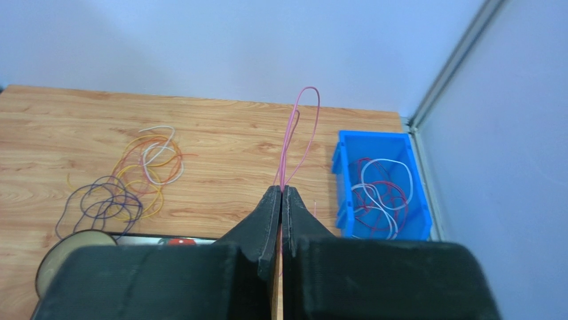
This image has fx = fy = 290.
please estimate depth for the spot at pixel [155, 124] ~74.4 centimeters
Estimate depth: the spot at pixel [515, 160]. ~47.4 centimeters
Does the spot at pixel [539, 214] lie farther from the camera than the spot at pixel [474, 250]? No
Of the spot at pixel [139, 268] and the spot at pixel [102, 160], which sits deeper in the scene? The spot at pixel [102, 160]
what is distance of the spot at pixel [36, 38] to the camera ~66.9 centimeters
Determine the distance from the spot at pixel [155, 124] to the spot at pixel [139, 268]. ~78.3 centimeters
